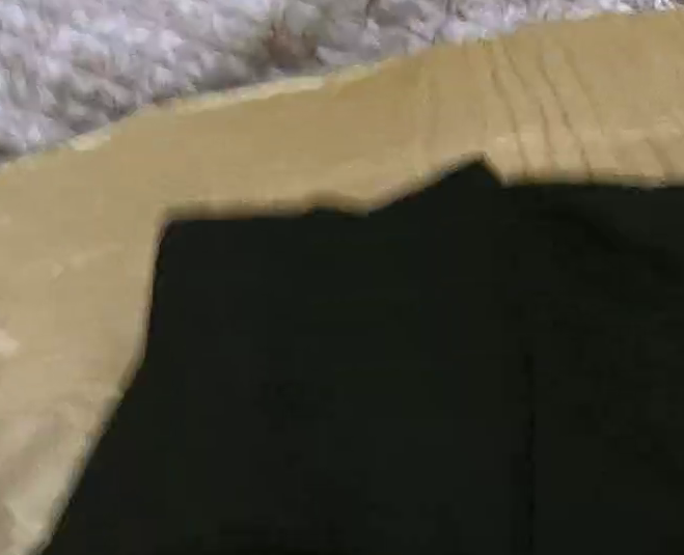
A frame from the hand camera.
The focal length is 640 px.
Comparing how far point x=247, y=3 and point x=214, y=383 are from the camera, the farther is point x=247, y=3.
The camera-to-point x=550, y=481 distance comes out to 5 inches.
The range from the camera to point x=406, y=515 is 5 inches.
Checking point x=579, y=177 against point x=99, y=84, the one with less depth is point x=579, y=177.
